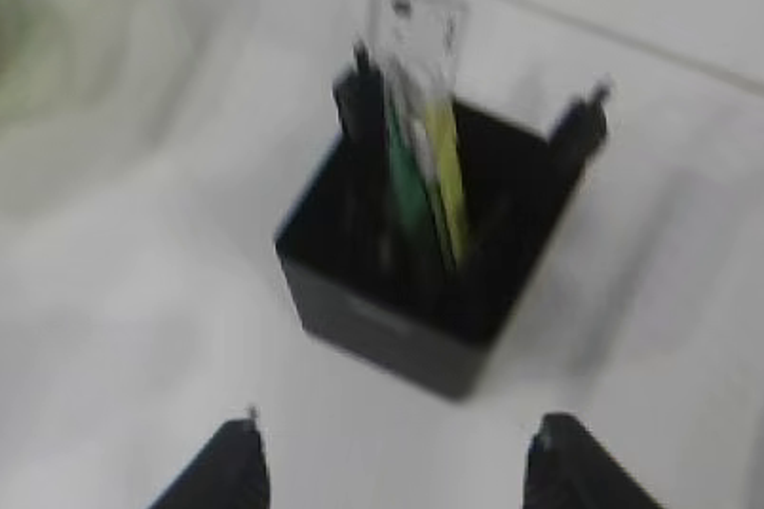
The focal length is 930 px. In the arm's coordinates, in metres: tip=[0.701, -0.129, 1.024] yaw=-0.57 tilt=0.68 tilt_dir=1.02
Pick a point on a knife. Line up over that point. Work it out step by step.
Knife: pixel (424, 179)
Where the gripper would land: (391, 475)
Gap right in the image ≈ 0.012 m
Gap up in the image ≈ 0.093 m
Image right, in the arm's axes = (cos(yaw), sin(yaw)) = (cos(-0.57), sin(-0.57)) = (0.842, -0.540)
Image up, in the arm's axes = (-sin(yaw), cos(yaw)) = (0.540, 0.842)
Move = gap right · image right + gap up · image up = 0.012 · (0.842, -0.540) + 0.093 · (0.540, 0.842) = (0.060, 0.072) m
New position = tip + move = (0.701, -0.129) + (0.060, 0.072) = (0.761, -0.057) m
Length of the move = √(0.060² + 0.072²) = 0.094 m
Lined up before the move (within 0.02 m)? 0.094 ≥ 0.02, so no
